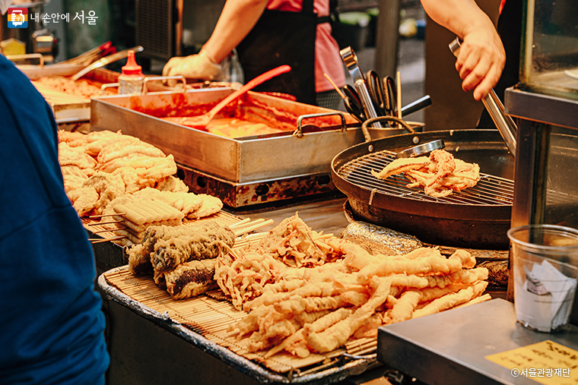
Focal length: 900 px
| the pile of fried food at (335, 289) major axis length (meters) | 0.37 |
| the stainless steel tray at (232, 149) real-world length (meters) | 0.63 |
